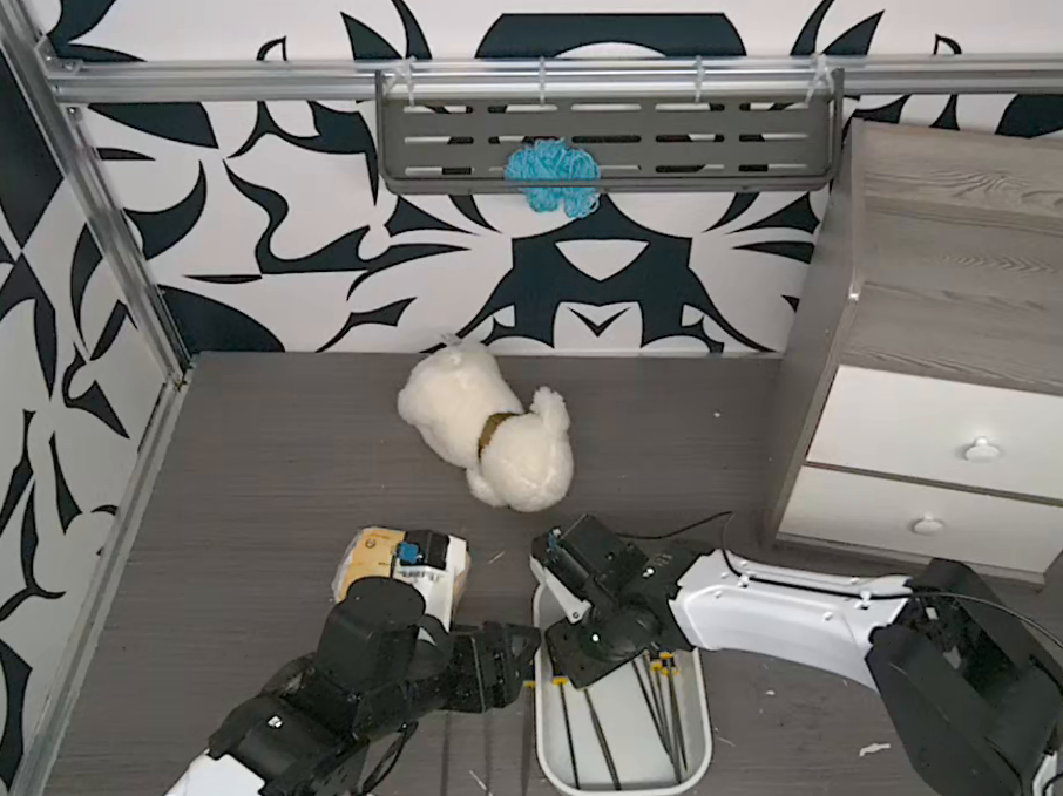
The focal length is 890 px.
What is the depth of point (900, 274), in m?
0.88
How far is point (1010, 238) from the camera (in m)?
0.91
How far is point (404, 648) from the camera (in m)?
0.61
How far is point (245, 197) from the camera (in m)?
1.07
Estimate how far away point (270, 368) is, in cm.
124.2
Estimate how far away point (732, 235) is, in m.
1.12
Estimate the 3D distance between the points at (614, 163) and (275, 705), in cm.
65.3
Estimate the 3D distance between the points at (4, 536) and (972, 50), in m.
1.13
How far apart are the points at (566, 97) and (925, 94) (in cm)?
39.7
